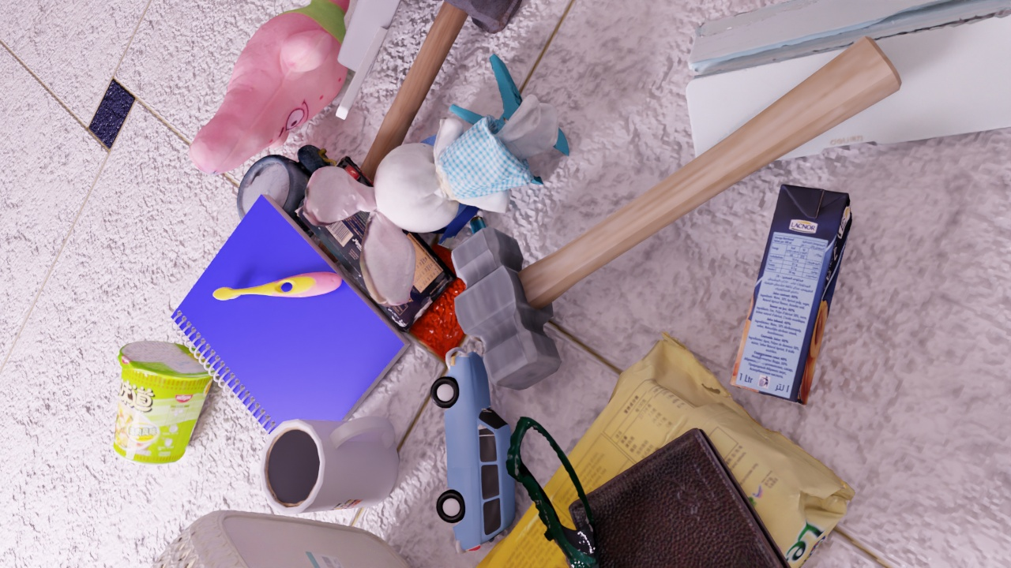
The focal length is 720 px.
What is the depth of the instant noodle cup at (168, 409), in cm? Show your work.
Endpoints: (162, 341), (162, 463)
Real size ≈ 12.9 cm
Size in pixels = 463 − 341 = 122 px
Depth = focal length × real size ÷ size in pixels = 720 × 12.9 ÷ 122 = 76.1 cm
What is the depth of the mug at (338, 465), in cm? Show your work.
Endpoints: (263, 465), (398, 465)
Real size ≈ 11.4 cm
Size in pixels = 398 − 263 = 135 px
Depth = focal length × real size ÷ size in pixels = 720 × 11.4 ÷ 135 = 60.8 cm
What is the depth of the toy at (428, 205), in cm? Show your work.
Endpoints: (364, 282), (552, 106)
Real size ≈ 20.9 cm
Size in pixels = √((552 − 364)² + (282 − 106)²) = 258 px
Depth = focal length × real size ÷ size in pixels = 720 × 20.9 ÷ 258 = 58.3 cm
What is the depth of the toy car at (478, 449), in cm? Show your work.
Endpoints: (465, 350), (474, 550)
Real size ≈ 15.4 cm
Size in pixels = √((474 − 465)² + (550 − 350)²) = 200 px
Depth = focal length × real size ÷ size in pixels = 720 × 15.4 ÷ 200 = 55.4 cm
